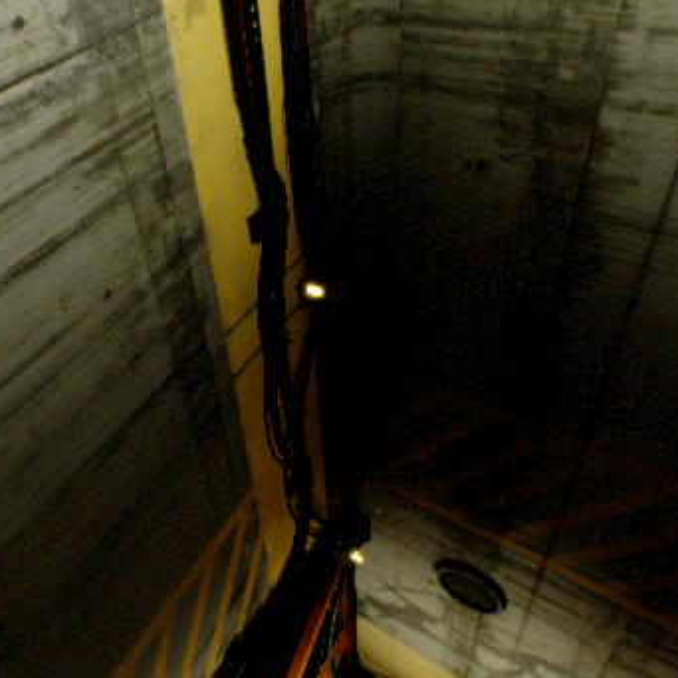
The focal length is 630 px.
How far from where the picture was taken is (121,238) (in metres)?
3.04

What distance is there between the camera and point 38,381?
287 centimetres

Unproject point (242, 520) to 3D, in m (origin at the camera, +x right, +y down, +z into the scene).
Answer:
(-0.88, 1.51, 5.56)

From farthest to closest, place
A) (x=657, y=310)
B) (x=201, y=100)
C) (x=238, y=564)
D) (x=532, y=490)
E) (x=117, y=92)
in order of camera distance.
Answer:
(x=532, y=490), (x=238, y=564), (x=657, y=310), (x=201, y=100), (x=117, y=92)

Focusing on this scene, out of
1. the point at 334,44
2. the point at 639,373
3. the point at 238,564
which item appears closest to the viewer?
the point at 334,44

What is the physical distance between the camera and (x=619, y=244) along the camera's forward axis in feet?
14.8

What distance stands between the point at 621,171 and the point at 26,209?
11.5 feet

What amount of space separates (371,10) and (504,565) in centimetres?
604

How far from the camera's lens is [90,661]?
4146 millimetres

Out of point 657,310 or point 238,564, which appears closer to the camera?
point 657,310

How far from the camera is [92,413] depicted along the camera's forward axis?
3307 millimetres

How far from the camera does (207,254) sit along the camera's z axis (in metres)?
3.75

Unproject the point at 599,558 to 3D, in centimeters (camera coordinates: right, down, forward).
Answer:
(233, 199, 678)

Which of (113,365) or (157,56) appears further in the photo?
(113,365)

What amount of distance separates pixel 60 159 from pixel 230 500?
3.40 m

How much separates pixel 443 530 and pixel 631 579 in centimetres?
189

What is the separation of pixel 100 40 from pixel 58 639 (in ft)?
11.1

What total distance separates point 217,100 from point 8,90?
134cm

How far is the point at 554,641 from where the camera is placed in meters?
8.18

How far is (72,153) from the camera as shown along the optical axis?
8.43ft

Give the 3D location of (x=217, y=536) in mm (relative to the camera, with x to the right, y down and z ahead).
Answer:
(-1030, 1554, 5215)

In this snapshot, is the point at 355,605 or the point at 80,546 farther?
the point at 355,605

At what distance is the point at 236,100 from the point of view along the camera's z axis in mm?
3445
